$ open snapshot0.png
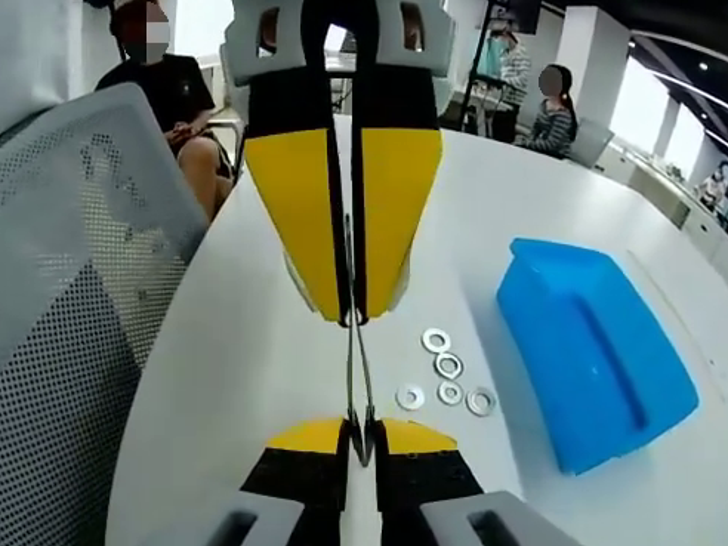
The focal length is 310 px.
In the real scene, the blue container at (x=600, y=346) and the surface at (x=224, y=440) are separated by 281mm, point to point.
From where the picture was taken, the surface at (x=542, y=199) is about 438mm away.
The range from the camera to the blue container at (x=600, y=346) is 204mm.
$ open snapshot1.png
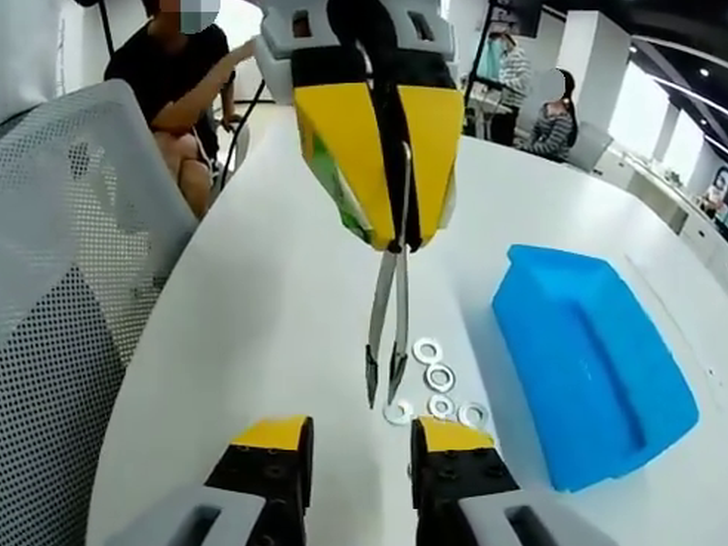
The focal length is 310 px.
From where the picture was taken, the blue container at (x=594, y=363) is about 192mm away.
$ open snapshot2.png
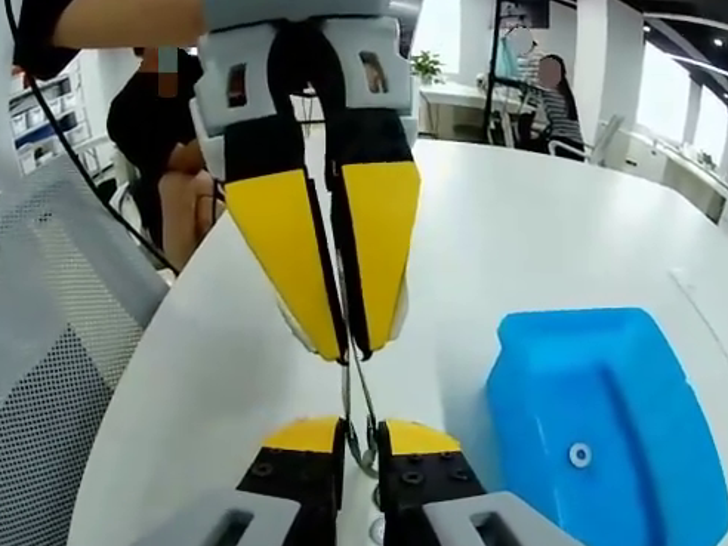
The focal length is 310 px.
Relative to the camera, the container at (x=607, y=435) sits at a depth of 128mm.
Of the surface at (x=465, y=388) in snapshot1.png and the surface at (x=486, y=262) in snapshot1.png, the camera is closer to the surface at (x=465, y=388) in snapshot1.png.
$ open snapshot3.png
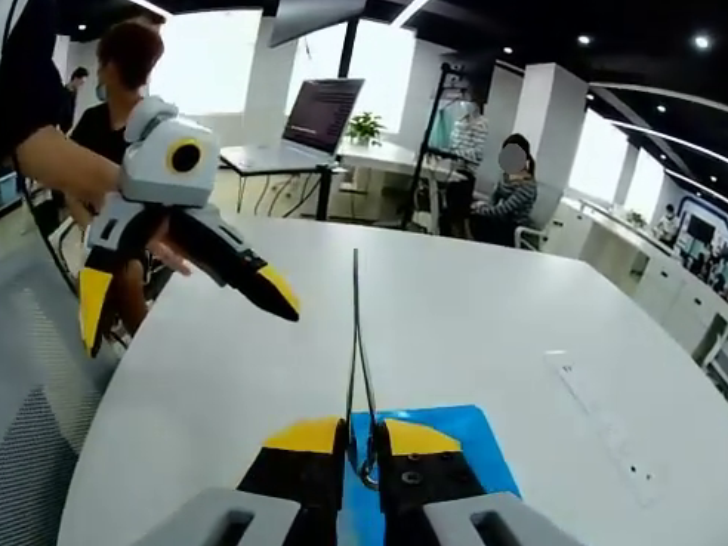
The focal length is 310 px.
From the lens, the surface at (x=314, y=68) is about 3538mm away.
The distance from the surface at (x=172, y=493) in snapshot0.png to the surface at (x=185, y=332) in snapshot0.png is 102mm.
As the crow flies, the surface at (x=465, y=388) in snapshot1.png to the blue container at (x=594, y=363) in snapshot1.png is 125mm.
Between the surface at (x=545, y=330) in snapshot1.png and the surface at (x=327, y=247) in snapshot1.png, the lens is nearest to the surface at (x=545, y=330) in snapshot1.png.
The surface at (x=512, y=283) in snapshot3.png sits 625mm from the camera.
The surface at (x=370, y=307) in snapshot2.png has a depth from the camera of 71mm.
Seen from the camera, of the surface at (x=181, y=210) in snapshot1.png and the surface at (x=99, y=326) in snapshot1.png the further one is the surface at (x=181, y=210) in snapshot1.png.
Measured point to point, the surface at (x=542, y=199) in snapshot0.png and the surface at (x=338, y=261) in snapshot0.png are 485mm apart.
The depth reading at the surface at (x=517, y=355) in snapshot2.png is 127mm.
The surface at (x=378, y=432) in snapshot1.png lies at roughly 144mm from the camera.
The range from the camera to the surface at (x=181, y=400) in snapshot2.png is 158mm.
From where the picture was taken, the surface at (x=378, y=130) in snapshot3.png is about 2981mm away.
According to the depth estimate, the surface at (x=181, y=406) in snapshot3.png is 240mm from the camera.
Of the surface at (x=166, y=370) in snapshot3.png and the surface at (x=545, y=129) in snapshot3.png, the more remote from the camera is the surface at (x=545, y=129) in snapshot3.png.
